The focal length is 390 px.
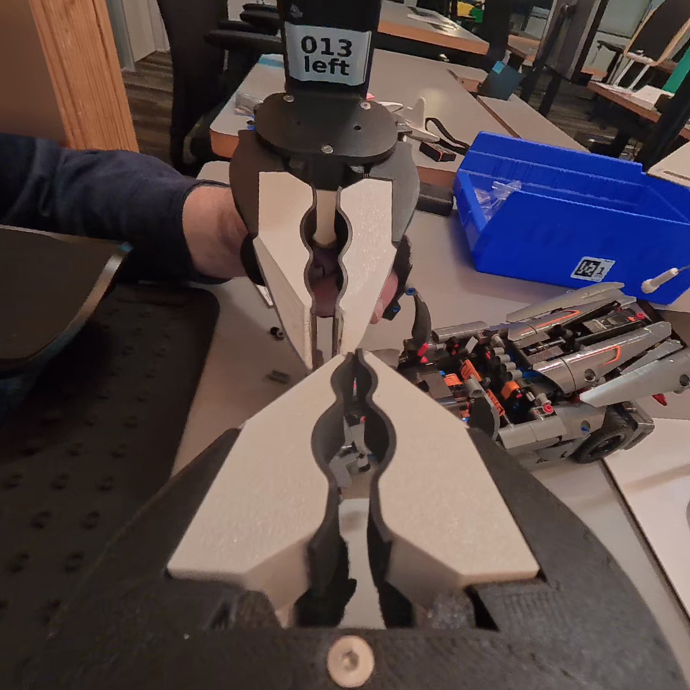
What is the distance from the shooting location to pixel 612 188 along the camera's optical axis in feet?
2.00

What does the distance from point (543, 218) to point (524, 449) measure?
296 mm

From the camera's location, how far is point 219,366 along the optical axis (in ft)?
1.06

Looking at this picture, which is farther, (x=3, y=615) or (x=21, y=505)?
(x=21, y=505)

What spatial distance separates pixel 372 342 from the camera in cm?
37.1

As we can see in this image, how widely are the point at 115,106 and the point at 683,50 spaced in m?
4.13

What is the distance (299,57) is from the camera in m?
0.21

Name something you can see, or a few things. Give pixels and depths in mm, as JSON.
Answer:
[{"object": "blue bin", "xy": [595, 219], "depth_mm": 437}, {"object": "half-built grey car", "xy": [544, 380], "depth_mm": 279}]

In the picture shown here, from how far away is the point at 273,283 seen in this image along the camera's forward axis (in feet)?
0.56

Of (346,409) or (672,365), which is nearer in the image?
(346,409)

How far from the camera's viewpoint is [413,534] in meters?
0.07

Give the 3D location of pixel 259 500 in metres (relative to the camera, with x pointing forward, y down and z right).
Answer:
(0.073, 0.031, -0.016)

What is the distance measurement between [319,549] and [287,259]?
129 millimetres

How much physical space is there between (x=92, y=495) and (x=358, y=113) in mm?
250

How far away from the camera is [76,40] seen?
521mm

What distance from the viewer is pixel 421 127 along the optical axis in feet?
2.46

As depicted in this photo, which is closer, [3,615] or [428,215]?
[3,615]

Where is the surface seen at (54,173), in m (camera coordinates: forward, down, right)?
(0.358, -0.140, -0.243)
